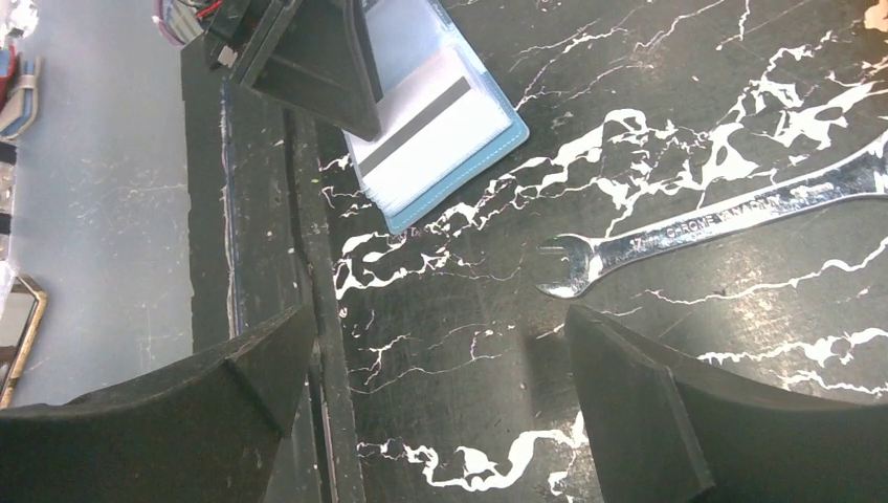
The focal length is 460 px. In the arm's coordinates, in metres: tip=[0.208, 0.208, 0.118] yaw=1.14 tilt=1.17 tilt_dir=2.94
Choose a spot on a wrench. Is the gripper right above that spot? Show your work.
Wrench: at (852, 178)
Where the gripper would land: (531, 333)
Error right in the image ≈ 0.143 m
Error up in the image ≈ 0.058 m
Image right, in the arm's axes = (cos(yaw), sin(yaw)) = (cos(1.14), sin(1.14)) = (0.418, 0.909)
Image up, in the arm's axes = (-sin(yaw), cos(yaw)) = (-0.909, 0.418)
Move = error right * image right + error up * image up = 0.143 * (0.418, 0.909) + 0.058 * (-0.909, 0.418) = (0.007, 0.154) m
Goal = tip + move = (0.208, 0.208) + (0.007, 0.154) = (0.215, 0.362) m
Distance to move = sqrt(0.007^2 + 0.154^2) = 0.154 m
Lined up (within 0.02 m)? 0.154 >= 0.02, so no
